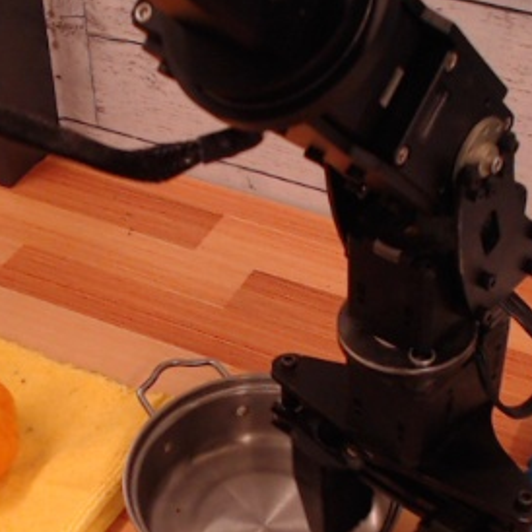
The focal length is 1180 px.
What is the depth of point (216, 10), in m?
0.191
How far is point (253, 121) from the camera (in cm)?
22.4
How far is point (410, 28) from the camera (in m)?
0.244
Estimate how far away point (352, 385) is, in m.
0.355
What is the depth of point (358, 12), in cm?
20.8
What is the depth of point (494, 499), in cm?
34.8
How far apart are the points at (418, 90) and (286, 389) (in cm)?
16.0
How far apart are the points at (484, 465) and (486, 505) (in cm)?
1.5
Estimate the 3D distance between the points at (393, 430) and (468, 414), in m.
0.031
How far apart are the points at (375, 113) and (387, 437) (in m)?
0.131
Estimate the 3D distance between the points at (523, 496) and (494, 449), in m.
0.019
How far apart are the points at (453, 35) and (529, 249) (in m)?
0.089
